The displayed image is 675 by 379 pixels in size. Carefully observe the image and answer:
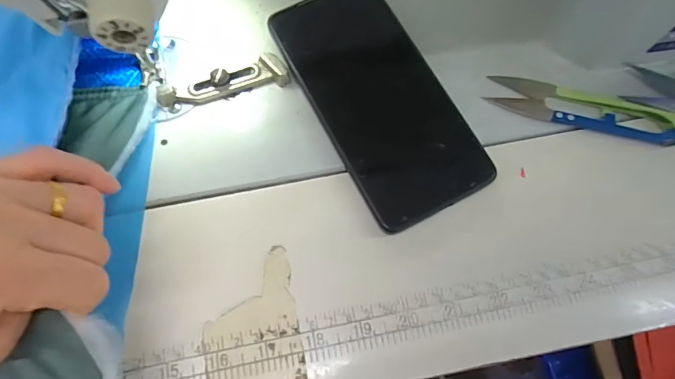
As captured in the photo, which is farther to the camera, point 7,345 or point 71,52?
point 71,52

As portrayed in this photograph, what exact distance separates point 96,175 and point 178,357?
0.10 m

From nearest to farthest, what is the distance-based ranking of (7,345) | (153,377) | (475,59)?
(7,345) < (153,377) < (475,59)

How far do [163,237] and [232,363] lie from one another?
8.2 cm

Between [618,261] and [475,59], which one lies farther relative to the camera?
[475,59]

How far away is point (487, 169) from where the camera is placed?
9.70 inches

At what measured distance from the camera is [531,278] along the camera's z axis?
238 mm

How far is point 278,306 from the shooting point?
9.18 inches

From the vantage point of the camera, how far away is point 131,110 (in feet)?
0.85

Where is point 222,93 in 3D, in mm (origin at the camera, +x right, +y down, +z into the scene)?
(-73, -61, 269)

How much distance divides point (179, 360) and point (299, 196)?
0.11 meters

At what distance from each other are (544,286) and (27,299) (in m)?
0.24

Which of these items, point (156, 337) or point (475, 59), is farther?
point (475, 59)

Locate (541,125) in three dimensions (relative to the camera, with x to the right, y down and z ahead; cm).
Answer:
(12.8, -4.0, 26.4)

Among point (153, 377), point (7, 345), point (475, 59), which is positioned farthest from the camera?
point (475, 59)

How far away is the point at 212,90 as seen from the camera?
10.54 inches

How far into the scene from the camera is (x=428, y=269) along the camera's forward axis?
0.24 m

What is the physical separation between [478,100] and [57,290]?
0.25m

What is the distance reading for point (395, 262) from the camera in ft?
0.79

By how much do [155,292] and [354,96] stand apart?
162 millimetres

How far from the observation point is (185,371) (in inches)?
8.78

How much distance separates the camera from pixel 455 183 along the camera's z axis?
0.793ft

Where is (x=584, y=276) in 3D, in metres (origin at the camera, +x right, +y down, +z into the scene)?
(0.139, 0.049, 0.235)
